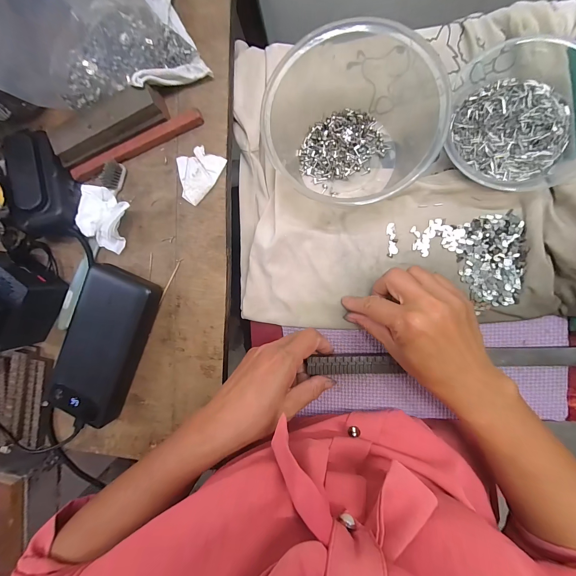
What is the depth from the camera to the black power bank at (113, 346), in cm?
28.3
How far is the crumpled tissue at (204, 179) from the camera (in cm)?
27.5
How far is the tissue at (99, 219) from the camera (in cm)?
27.8
